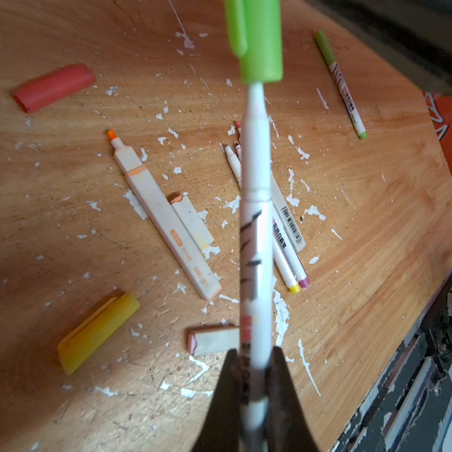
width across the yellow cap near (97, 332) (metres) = 0.015
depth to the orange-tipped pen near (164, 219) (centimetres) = 16.4
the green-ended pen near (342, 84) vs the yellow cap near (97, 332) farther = green-ended pen
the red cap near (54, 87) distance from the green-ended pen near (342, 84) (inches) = 12.4
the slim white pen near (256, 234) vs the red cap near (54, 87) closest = slim white pen
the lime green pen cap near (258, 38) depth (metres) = 0.064
